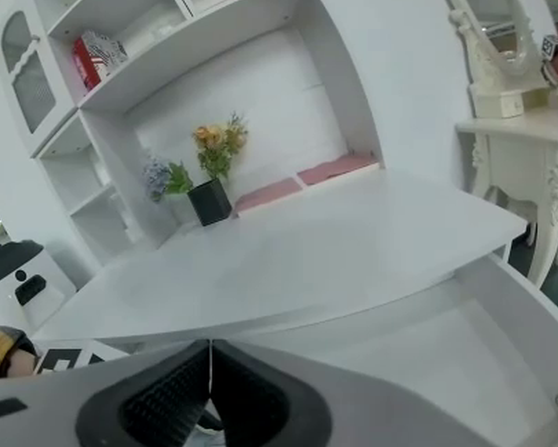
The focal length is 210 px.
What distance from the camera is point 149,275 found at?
1.331 feet

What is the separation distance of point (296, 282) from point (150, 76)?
0.679m

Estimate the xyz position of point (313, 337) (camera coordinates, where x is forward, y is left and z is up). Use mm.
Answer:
(324, -63, -182)

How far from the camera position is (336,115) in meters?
0.674

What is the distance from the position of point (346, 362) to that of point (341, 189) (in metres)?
0.353

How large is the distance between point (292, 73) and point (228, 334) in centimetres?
75.1

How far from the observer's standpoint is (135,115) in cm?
60.3

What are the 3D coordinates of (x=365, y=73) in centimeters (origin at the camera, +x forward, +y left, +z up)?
(44.1, -21.9, 34.0)

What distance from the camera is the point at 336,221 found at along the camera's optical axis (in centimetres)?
36.9

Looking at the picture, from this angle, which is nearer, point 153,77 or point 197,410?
point 197,410

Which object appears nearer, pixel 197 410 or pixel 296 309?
pixel 197 410

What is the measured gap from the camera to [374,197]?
40.4 centimetres

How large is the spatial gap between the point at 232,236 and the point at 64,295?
0.923 m

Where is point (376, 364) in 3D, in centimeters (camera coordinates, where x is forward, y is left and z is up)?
(25.0, -14.1, -18.2)

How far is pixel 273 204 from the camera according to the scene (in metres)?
0.552

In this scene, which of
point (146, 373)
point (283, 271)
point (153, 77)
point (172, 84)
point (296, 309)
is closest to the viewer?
point (146, 373)

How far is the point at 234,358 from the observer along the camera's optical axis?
7.9 cm

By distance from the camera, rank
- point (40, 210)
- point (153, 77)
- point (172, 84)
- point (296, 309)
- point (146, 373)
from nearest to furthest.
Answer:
point (146, 373)
point (296, 309)
point (153, 77)
point (172, 84)
point (40, 210)

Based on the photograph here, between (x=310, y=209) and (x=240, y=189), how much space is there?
369 mm

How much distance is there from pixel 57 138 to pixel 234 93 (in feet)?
1.978

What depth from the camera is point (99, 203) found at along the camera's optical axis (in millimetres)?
622

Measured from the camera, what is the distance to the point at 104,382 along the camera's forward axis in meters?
0.044
